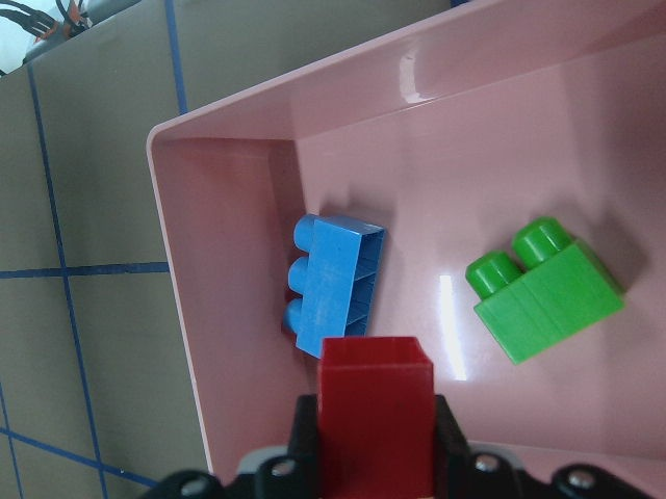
(1) Is the width of the blue block located at (334, 278) smaller than 14 cm?
1: Yes 2: No
Solution: 1
(2) I need the image direction: is the blue block located at (334, 278) up or down from the red block located at (376, 418) in this shot?
1: down 2: up
Solution: 2
(3) Choose farther or closer: relative to the camera, which way must the red block located at (376, 418) move to reach the blue block located at (334, 278)?
1: closer 2: farther
Solution: 2
